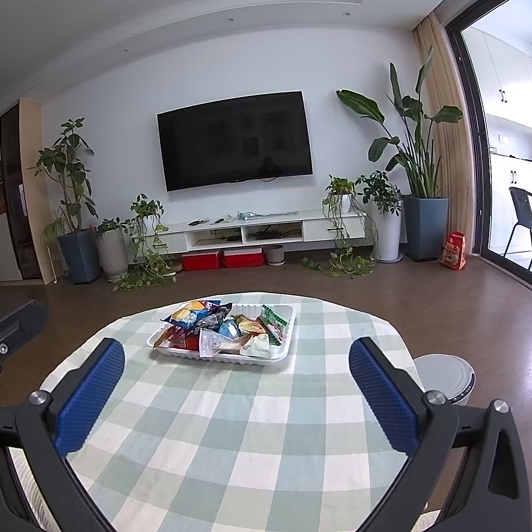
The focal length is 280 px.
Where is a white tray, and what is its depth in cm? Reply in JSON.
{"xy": [278, 357], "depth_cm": 40.6}
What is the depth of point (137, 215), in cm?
243.0
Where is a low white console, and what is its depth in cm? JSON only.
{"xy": [302, 226], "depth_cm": 205.0}
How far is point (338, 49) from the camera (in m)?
1.759
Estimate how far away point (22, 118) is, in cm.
203.3
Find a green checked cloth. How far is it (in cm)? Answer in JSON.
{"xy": [193, 446], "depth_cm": 28.8}
